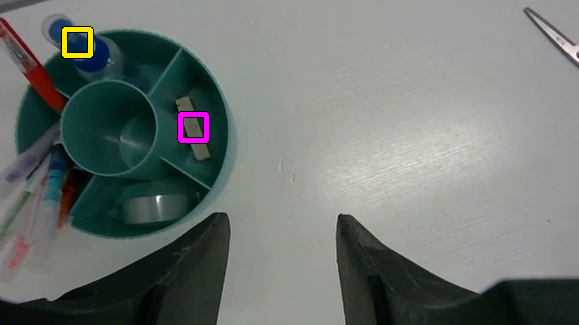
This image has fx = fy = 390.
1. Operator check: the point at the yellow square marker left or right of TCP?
left
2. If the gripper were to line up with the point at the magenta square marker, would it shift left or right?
left
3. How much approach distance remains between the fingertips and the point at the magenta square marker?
15.0 centimeters
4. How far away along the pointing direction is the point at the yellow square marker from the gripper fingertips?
11.6 centimeters
